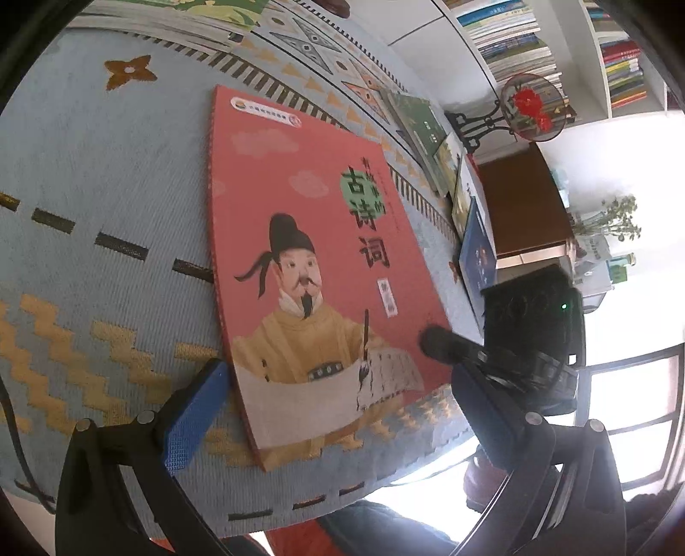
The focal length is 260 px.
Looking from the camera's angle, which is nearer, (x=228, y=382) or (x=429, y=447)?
(x=228, y=382)

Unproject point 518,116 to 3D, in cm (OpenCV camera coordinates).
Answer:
(48.7, -46.0, 47.9)

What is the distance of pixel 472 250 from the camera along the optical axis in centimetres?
38.7

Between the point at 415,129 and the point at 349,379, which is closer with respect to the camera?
the point at 349,379

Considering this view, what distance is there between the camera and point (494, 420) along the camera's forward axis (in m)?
0.065

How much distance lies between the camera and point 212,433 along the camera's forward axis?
0.329 feet

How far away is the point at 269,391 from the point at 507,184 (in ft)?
2.820

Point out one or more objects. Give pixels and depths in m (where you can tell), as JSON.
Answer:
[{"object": "red picture book", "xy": [317, 265], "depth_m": 0.160}, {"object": "blue book", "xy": [478, 252], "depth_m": 0.412}, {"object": "plant", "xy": [612, 223]}, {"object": "blue patterned tablecloth", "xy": [107, 205]}, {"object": "round fan ornament", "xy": [531, 107], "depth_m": 0.437}]

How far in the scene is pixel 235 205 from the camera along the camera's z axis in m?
0.129

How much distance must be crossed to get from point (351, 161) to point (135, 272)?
184mm

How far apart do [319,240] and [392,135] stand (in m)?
0.214

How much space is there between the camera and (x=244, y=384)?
4.58 inches

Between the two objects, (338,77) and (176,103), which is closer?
(176,103)

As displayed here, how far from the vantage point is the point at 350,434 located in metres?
0.158

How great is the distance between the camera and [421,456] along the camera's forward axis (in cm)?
21.7

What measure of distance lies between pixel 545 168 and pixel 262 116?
829mm

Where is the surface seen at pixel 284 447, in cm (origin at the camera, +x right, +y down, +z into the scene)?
(-3.1, 9.0, 12.4)

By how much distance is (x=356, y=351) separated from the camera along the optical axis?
6.67 inches
